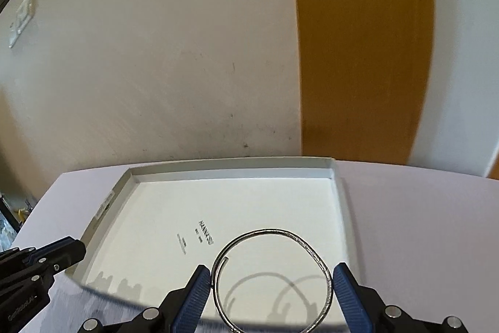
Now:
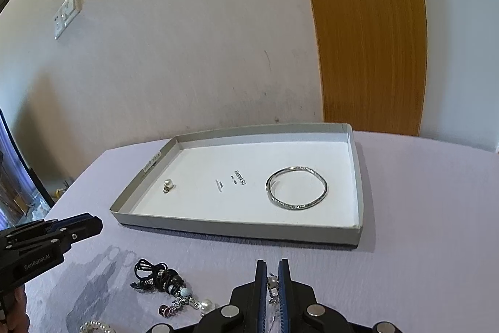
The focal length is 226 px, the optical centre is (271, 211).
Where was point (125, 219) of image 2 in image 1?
[81, 282]
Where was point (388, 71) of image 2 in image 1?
[383, 93]
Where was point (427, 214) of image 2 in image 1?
[422, 276]
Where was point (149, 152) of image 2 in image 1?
[105, 182]
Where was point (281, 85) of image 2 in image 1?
[251, 105]
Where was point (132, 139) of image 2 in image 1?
[88, 162]
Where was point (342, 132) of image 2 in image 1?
[325, 167]
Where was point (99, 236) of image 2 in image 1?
[60, 297]
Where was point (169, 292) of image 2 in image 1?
out of view
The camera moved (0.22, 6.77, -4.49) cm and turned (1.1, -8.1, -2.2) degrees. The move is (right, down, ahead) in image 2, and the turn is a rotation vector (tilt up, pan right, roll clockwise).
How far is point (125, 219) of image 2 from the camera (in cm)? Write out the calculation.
Match in image 1: (81, 282)
Lens distortion: too large to triangulate
Depth by eye: about 24.6 cm
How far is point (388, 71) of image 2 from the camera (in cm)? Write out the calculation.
Match in image 1: (383, 93)
Lens distortion: too large to triangulate
Depth by eye: about 24.7 cm
